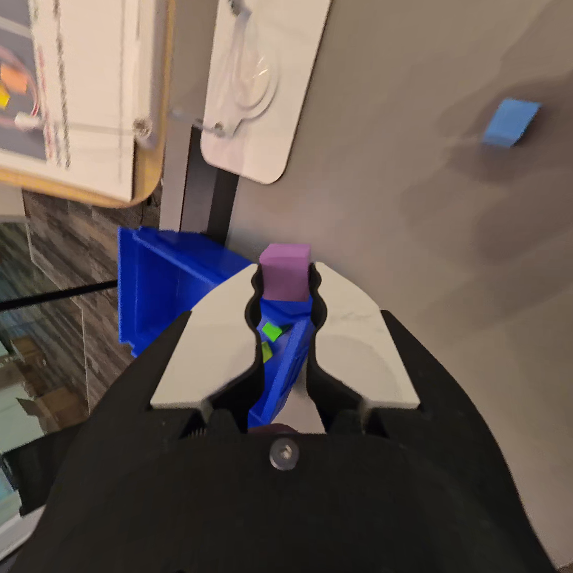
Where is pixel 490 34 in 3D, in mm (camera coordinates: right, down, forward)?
(176, -218, 208)

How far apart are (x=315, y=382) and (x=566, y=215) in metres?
0.288

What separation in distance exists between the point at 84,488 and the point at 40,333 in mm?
5450

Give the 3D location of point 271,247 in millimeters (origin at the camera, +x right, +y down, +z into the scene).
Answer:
(-9, -22, 137)

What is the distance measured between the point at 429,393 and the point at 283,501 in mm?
45

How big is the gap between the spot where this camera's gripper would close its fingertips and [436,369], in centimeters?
9.1

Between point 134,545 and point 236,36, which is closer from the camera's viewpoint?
point 134,545

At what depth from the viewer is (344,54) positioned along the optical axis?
0.266 m

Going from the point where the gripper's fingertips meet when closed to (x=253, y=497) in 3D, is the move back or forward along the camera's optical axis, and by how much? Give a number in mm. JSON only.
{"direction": "back", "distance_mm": 100}

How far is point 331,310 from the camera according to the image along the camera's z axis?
92mm

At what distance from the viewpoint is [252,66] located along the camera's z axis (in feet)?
1.018

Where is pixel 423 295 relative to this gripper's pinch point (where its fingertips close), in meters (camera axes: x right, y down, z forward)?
(0.160, 0.020, 0.139)

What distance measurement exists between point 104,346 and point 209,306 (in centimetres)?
328.0

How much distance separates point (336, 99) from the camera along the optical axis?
281 millimetres

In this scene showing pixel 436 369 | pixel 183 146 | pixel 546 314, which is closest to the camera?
pixel 436 369

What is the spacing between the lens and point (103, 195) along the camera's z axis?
22.9 centimetres

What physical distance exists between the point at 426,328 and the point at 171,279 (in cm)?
42.1

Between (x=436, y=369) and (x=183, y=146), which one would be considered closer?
(x=436, y=369)

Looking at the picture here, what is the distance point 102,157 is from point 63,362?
4781mm

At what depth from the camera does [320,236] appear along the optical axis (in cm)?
32.9

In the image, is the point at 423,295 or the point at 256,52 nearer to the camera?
the point at 423,295

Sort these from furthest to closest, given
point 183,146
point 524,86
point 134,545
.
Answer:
point 183,146 > point 524,86 > point 134,545

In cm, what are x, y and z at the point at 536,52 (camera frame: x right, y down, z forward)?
(20.5, -19.2, 19.7)

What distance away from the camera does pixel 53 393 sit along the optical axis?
364.9 cm

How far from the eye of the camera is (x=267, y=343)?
0.386 meters

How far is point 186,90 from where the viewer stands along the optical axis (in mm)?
387

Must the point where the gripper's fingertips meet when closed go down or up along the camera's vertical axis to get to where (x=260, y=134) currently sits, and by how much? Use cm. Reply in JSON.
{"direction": "up", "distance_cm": 20.2}
